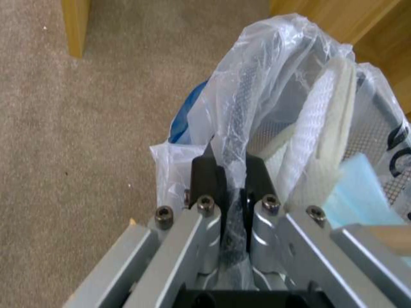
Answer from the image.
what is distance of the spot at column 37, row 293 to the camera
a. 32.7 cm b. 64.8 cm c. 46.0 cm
a

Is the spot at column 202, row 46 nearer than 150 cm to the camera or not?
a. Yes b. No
a

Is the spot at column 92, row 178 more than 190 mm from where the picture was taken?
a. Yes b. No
a

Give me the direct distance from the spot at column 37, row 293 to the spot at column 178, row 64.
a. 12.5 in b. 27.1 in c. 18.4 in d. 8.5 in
c

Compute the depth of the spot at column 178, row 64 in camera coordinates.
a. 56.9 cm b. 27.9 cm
a

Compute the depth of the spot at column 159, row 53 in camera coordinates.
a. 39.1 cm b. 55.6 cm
b

